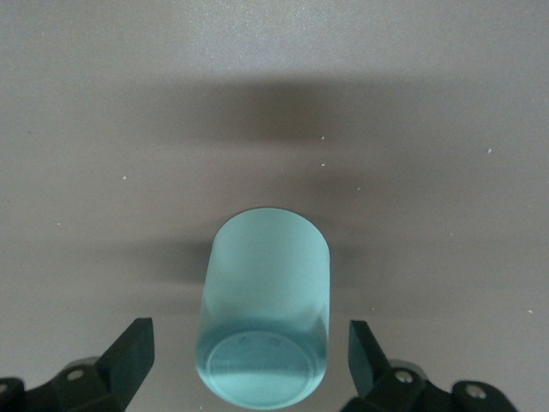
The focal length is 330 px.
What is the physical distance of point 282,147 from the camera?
18.3cm

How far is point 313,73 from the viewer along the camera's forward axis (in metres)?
0.167

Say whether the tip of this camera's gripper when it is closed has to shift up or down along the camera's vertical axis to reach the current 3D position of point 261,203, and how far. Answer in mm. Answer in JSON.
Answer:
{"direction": "up", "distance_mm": 62}

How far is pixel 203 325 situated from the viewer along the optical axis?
0.139m

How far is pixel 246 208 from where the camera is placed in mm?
199

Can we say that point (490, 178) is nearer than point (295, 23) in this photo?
No

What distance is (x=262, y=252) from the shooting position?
0.164 meters

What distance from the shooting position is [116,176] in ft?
0.636

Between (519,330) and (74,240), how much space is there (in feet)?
0.992

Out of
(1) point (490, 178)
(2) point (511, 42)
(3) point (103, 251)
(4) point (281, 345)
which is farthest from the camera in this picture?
(3) point (103, 251)

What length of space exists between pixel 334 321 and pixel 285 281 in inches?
3.91

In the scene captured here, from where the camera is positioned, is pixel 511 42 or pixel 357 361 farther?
pixel 511 42

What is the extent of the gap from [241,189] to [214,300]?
0.234 ft

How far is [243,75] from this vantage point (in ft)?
0.553

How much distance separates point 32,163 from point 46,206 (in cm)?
2.7

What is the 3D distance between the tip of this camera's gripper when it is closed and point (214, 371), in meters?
0.033

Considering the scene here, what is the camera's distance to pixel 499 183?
184 mm

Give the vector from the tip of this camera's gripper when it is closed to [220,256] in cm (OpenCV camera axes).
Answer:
(-1.9, -3.4, 1.3)

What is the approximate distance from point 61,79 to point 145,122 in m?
0.048

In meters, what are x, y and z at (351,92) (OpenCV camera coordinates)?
(0.038, -0.059, 0.169)

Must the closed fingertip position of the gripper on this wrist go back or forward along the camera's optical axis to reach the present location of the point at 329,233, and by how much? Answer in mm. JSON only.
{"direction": "forward", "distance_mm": 38}

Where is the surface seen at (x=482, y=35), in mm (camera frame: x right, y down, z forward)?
(98, -81, 156)

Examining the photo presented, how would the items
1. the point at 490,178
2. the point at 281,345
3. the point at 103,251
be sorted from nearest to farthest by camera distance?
the point at 281,345
the point at 490,178
the point at 103,251

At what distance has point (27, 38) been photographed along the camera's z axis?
0.546ft

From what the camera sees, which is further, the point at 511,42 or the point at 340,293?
the point at 340,293

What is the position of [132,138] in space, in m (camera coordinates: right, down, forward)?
(-0.080, -0.038, 0.184)

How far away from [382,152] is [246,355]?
0.123m
